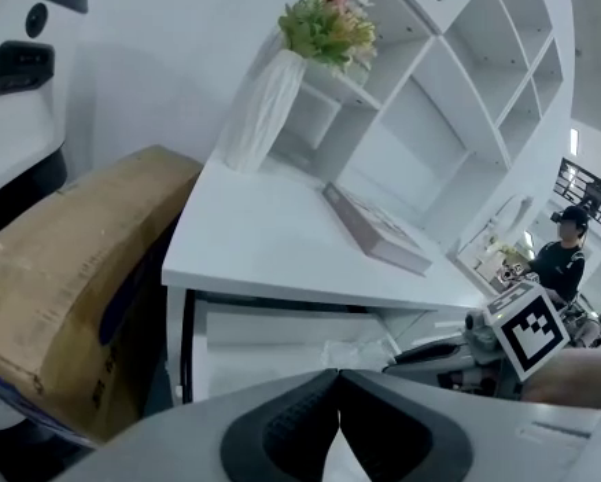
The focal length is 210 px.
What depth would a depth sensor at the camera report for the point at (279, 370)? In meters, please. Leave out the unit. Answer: 0.297
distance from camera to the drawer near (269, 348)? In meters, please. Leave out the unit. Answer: 0.326
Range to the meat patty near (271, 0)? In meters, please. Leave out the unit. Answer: meat patty not visible
